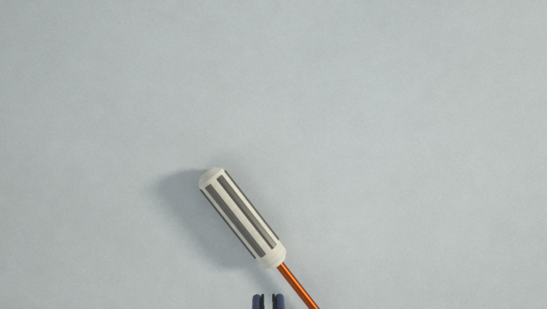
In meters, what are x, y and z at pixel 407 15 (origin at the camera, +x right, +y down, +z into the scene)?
(0.070, -0.073, 0.239)

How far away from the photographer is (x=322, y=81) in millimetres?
241

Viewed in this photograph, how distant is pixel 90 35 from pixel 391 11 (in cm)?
15.5

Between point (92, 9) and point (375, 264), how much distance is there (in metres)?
0.201

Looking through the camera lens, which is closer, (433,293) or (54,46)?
(54,46)

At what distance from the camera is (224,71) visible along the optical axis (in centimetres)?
23.7

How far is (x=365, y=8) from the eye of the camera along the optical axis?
23.7 centimetres

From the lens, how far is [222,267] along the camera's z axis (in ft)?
0.821

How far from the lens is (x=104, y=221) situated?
24.3 centimetres

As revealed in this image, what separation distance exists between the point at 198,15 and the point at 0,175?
5.18 inches

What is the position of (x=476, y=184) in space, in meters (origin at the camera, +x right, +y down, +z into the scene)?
(0.112, 0.017, 0.253)

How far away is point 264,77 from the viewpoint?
0.783 ft

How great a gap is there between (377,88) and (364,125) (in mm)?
21

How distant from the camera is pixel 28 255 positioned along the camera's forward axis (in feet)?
0.796

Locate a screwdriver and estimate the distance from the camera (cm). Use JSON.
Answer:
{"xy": [249, 226], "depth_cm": 23.2}

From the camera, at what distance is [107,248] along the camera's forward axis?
0.245 meters
